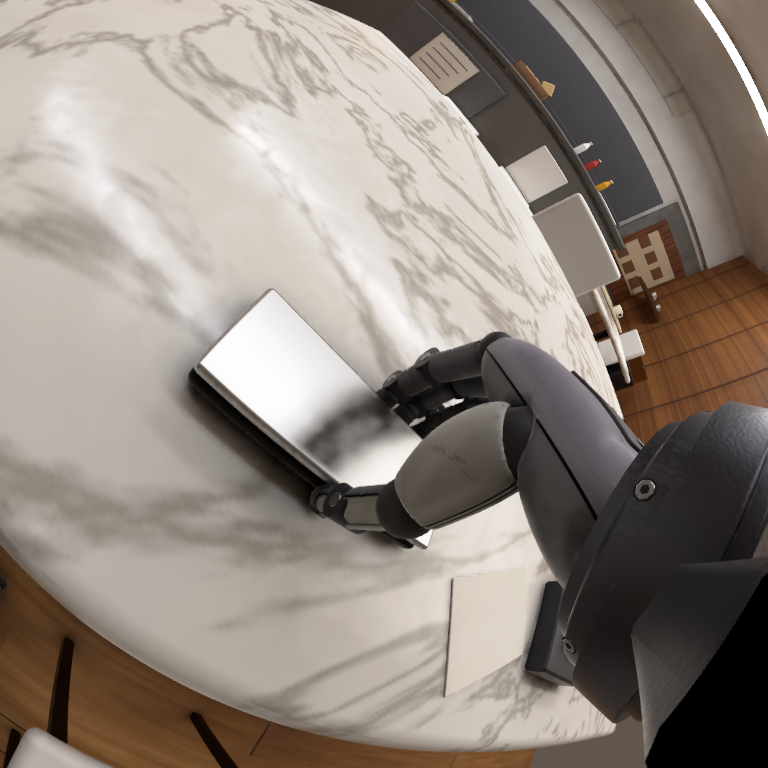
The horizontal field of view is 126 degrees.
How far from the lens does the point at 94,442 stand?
84mm

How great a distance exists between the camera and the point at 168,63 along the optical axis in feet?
0.424

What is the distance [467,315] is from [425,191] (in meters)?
0.144

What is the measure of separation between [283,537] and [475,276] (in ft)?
0.977

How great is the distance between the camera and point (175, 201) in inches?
4.90

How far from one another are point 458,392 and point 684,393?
12.561ft

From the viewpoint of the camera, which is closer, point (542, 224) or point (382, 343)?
point (382, 343)

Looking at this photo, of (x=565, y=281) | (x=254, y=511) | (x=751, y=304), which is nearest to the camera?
(x=254, y=511)

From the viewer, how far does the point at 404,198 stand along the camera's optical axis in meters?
0.277

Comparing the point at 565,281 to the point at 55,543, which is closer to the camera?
the point at 55,543

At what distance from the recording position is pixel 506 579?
219 mm

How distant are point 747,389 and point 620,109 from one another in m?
3.734

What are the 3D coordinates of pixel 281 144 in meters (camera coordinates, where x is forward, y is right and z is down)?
(0.185, -0.068, -0.158)

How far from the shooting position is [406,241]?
25.4 cm

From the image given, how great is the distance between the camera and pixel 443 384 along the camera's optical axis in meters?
0.151

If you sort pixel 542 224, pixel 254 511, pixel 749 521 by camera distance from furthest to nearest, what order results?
pixel 542 224 → pixel 254 511 → pixel 749 521

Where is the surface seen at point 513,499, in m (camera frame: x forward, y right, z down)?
(0.258, 0.105, 0.093)

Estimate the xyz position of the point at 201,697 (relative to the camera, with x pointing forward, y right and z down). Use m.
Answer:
(0.528, -0.454, 0.779)

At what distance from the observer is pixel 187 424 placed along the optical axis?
110 millimetres

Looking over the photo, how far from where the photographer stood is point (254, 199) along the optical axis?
0.520 feet

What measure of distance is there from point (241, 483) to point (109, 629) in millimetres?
76

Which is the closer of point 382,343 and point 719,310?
point 382,343

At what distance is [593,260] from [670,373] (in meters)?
2.843
